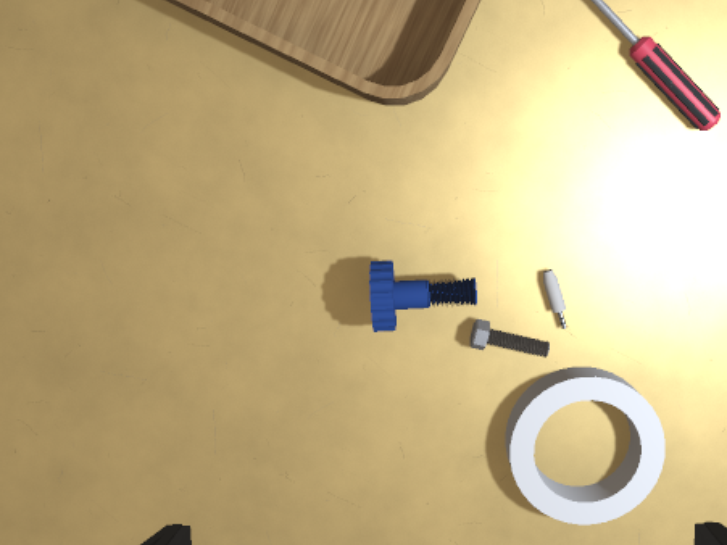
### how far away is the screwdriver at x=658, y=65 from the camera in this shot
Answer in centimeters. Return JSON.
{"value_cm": 40.8}

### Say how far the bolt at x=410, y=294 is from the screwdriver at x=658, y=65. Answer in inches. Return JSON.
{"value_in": 8.8}

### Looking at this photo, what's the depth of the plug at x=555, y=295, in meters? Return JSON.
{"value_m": 0.443}

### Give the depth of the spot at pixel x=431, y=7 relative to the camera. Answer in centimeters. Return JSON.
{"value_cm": 42.8}

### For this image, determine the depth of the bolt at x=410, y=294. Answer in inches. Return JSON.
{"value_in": 16.8}

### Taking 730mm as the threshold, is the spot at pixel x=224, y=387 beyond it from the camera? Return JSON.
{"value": false}

